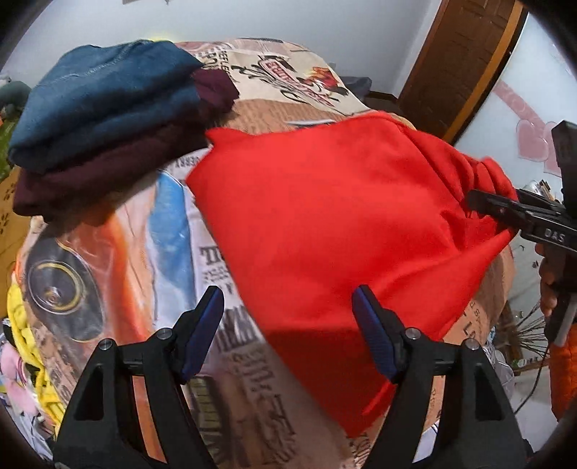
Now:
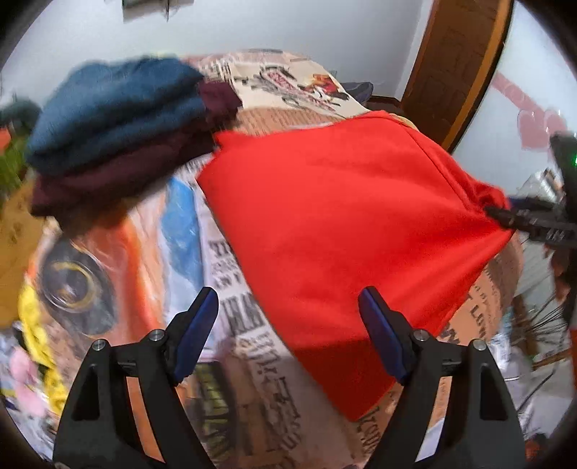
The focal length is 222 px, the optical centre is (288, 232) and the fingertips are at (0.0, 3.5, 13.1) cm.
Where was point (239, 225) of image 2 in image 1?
[232, 230]
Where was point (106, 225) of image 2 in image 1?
[93, 223]
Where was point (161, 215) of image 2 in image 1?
[149, 215]
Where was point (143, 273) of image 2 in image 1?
[131, 276]
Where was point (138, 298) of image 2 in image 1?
[126, 303]
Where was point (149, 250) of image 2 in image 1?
[136, 252]
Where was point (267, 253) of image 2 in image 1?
[261, 261]
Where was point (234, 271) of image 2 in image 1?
[226, 280]
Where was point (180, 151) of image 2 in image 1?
[171, 145]
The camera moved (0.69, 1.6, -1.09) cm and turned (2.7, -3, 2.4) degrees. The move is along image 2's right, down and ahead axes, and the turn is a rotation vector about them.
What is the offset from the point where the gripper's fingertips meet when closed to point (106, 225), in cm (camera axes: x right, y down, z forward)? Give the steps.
Match in image 1: (93, 223)
Lens distortion: too large to triangulate
Estimated depth ≈ 22.4 cm
Right of the camera ≈ -24.6 cm
Down from the camera ≈ -0.9 cm
Offset = (right, down, depth) − fingertips = (-24.6, -0.9, 22.4) − (0.0, 3.5, 13.1) = (-24.6, -4.4, 9.3) cm
Between the fingers? no
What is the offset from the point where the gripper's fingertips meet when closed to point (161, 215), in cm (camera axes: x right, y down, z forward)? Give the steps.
Match in image 1: (149, 215)
Lens distortion: large, but it mostly cancels out here
With the camera's turn undone = (149, 215) rotated by (-2.7, 3, -2.4) degrees = (165, 231)
Shift in y = 231 − 215 = 16 px
Pixels from centre = 231 − 232 = -1 px
Depth = (focal length × move down − pixels from centre × move ahead) ÷ shift = (222 × 1.6 − (-1) × (-1.09)) ÷ 16 = (355.2 − 1.09) ÷ 16 = 354.11 ÷ 16 = 22.1 cm
Right of the camera ≈ -14.4 cm
Down from the camera ≈ -1.9 cm
Offset = (right, down, depth) − fingertips = (-14.4, -1.9, 22.1) − (0.0, 3.5, 13.1) = (-14.4, -5.4, 9.0) cm
Between the fingers? no
